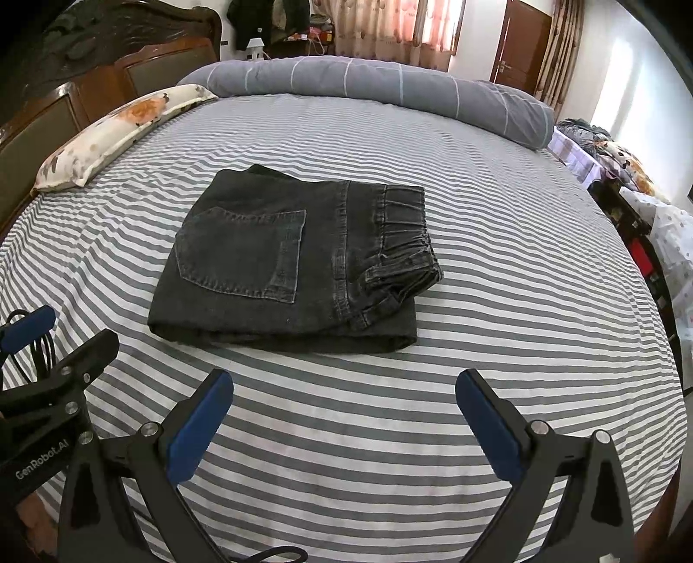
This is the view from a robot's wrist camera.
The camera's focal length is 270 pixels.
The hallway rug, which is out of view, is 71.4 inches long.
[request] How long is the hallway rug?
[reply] The hallway rug is 71.4 inches long.
[request] Find the distance between the striped cotton bed @ <498, 268> and the camera. Measure in centimetres. Return JSON.
[reply] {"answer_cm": 28.8}
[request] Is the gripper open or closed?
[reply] Open
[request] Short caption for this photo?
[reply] Folded dark denim on a striped bed
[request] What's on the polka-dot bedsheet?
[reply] The sheet is striped, not polka-dot; a folded dark denim garment is on it.
